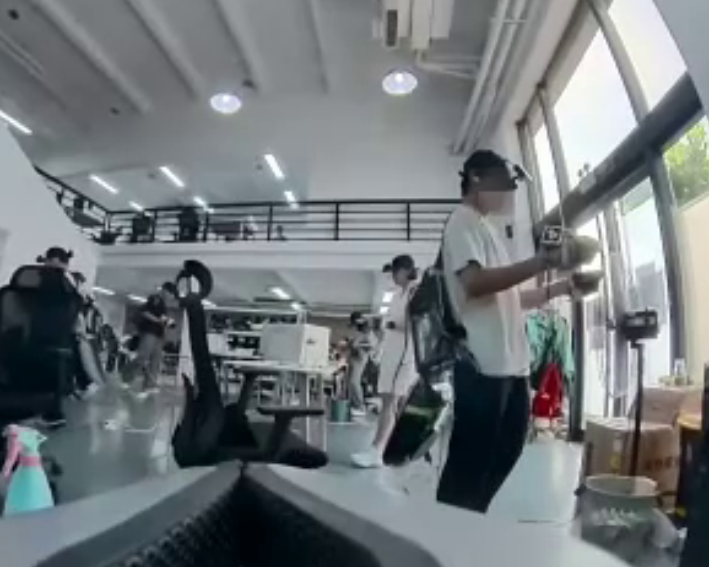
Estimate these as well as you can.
Prompt: what is distance of pixel (396, 15) to the camera
Report lengths in meters.
Response: The camera is 4.06 m from pixel (396, 15).

Prompt: Compute the depth of pixel (293, 298) in camera coordinates. Report lengths in meters.
Response: 7.10 m or so.

Prompt: Estimate how far from the lens pixel (317, 52) is. Report lengths in meters.
Response: Pixel (317, 52) sits about 5.99 m away.

Prompt: Tell me the distance from the viewpoint to pixel (403, 104). Report lengths in meters.
Response: Looks like 6.74 m.

Prompt: How far from the camera would you say pixel (555, 374) is? Report lengths in meters.
Response: I'd say 4.17 m.

